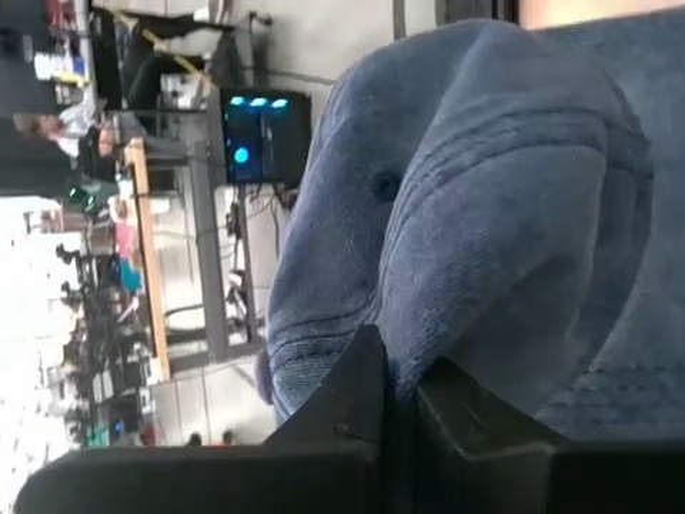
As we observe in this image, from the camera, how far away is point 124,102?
112.78 inches

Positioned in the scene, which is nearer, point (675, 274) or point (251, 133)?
point (675, 274)

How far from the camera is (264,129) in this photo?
2.55 meters

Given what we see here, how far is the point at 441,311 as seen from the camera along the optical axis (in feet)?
0.28

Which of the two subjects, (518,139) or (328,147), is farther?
(328,147)

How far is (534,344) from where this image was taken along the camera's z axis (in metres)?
0.10

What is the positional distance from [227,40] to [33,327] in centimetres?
272.2

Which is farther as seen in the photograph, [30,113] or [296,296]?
[30,113]

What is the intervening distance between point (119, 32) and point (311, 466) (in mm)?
3374

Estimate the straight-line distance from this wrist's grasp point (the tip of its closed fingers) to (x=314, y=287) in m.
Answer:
0.02

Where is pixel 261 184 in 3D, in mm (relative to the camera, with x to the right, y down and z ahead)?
(-454, -404, 2603)

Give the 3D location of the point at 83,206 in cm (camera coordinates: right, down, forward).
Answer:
(-174.6, -34.1, 307.3)

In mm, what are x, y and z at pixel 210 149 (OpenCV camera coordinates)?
(-751, -612, 2621)

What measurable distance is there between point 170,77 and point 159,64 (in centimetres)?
9.7

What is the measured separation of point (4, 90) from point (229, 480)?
3682 mm

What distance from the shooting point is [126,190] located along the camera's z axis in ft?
9.08

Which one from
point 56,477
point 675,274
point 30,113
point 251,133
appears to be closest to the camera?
point 56,477

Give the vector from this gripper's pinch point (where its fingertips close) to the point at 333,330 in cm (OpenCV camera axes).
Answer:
(-1.1, -0.2, 0.7)

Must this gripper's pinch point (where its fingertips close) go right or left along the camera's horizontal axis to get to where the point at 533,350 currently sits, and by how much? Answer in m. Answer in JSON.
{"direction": "right", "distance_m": 0.035}

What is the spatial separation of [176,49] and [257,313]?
1802 mm

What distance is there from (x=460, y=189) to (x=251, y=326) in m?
3.25

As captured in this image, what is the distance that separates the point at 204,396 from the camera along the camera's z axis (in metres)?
4.42

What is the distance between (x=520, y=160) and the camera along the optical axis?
0.09 meters

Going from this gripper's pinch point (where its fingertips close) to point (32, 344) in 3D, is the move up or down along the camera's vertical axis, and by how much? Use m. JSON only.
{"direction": "down", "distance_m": 0.696}

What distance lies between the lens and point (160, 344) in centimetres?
271.2

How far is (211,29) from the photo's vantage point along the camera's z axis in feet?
9.74

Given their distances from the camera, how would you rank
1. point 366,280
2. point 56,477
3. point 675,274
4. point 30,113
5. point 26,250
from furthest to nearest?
point 26,250, point 30,113, point 675,274, point 366,280, point 56,477
